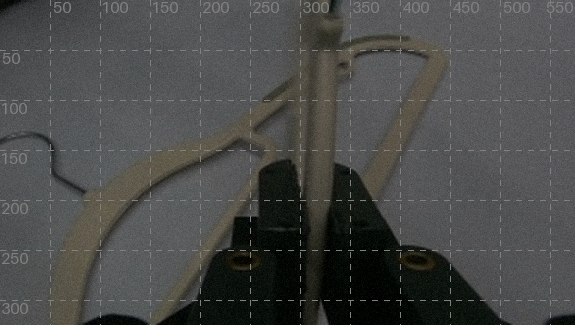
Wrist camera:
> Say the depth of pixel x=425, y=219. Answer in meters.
0.214 metres.
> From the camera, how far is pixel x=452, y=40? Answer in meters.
0.297 metres.
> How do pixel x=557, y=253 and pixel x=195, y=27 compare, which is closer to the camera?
Pixel x=557, y=253.
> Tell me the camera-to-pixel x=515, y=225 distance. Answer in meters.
0.213 metres.
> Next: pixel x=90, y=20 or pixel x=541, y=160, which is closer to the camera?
Pixel x=541, y=160.
